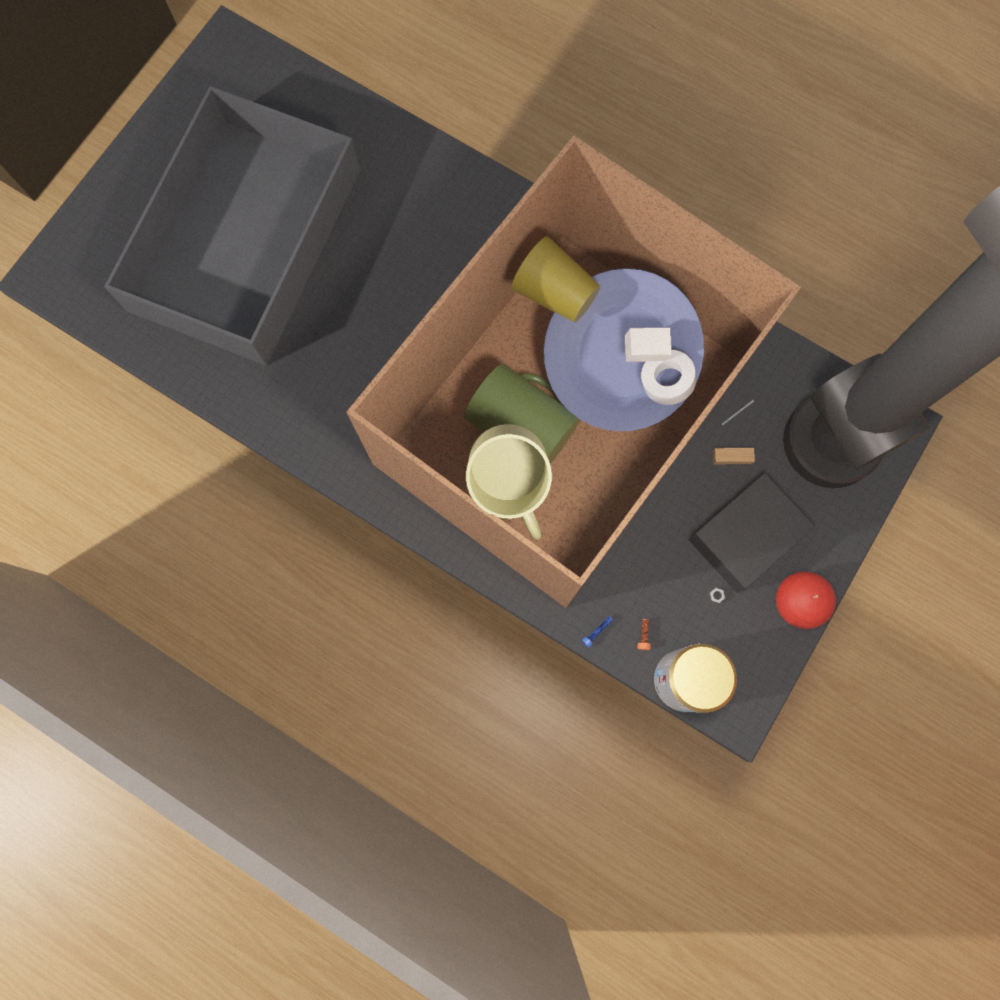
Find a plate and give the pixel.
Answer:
[601,352]

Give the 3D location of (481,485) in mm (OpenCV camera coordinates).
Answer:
(-20, -16, 1032)

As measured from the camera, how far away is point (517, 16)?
207.0cm

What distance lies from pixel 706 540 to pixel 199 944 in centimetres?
119.5

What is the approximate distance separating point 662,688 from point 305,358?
0.608 meters

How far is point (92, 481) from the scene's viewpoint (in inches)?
72.71

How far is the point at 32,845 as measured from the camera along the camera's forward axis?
1705mm

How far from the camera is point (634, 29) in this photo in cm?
206.4

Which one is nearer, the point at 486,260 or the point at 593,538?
the point at 486,260

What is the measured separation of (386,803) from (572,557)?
767 millimetres

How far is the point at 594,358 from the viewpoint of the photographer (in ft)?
3.754

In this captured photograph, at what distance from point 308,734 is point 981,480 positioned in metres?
1.379

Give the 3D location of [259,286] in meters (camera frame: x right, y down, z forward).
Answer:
(-0.315, -0.280, 1.244)

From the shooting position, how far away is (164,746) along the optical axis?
44.38 inches

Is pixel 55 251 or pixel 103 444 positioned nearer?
pixel 55 251

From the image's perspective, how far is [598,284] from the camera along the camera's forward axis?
42.88 inches

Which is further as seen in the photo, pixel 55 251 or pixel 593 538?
pixel 55 251

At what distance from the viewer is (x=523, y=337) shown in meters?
1.231
